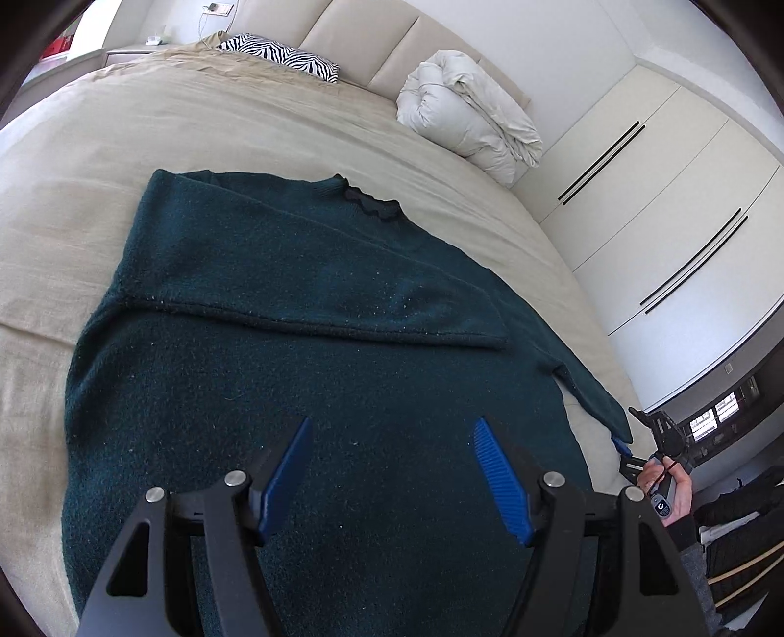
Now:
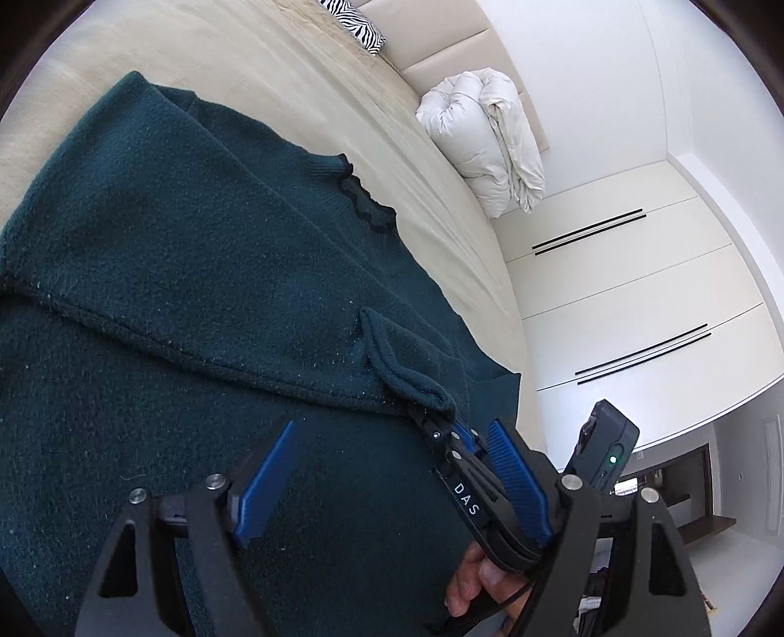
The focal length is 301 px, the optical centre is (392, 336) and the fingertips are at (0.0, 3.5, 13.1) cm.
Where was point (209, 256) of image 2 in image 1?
[263, 263]
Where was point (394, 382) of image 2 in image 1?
[433, 320]
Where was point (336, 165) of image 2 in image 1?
[335, 183]
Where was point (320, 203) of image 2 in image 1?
[333, 214]
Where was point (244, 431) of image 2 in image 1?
[314, 361]
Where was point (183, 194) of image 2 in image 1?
[232, 233]
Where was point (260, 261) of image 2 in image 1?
[300, 259]
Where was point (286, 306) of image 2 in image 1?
[328, 282]
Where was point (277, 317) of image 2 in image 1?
[323, 290]
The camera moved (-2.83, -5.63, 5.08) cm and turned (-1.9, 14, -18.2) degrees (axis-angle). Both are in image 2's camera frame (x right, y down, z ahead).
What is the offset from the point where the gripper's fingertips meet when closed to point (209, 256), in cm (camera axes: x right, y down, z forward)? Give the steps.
Match in image 1: (263, 263)
Lens distortion: large, but it mostly cancels out here
With the camera's turn undone = (263, 263) rotated by (1.9, -14, 18.2) degrees = (201, 186)
Parallax in y = 186 - 256 = -70 px
Pixels from centre = 186 - 336 = -150 px
Depth = (focal length · move down - pixels from centre · move ahead) / parallax = (301 · (-5.63) - (-150) · 5.08) / (-70) = (-1694.63 - (-762)) / (-70) = -932.63 / (-70) = 13.3 cm
Right of the camera ≈ -9.6 cm
Down from the camera ≈ -4.2 cm
Offset = (right, down, depth) - fingertips = (-9.6, -4.2, 13.3) - (0.0, 3.5, 13.1) = (-9.6, -7.7, 0.2) cm
Would closing now pinch that exact spot? no
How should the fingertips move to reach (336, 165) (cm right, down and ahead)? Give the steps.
Match in image 1: (335, 183)
Lens distortion: large, but it mostly cancels out here
With the camera's turn undone = (335, 183) rotated by (1.9, -14, 18.2) degrees = (312, 138)
Parallax in y = 138 - 165 = -27 px
Pixels from centre = 138 - 336 = -198 px
Depth = (focal length · move down - pixels from centre · move ahead) / parallax = (301 · (-5.63) - (-198) · 5.08) / (-27) = (-1694.63 - (-1005.84)) / (-27) = -688.79 / (-27) = 25.5 cm
Right of the camera ≈ -5.5 cm
Down from the camera ≈ -16.6 cm
Offset = (right, down, depth) - fingertips = (-5.5, -16.6, 25.5) - (0.0, 3.5, 13.1) = (-5.5, -20.1, 12.4) cm
Would closing now pinch that exact spot? no
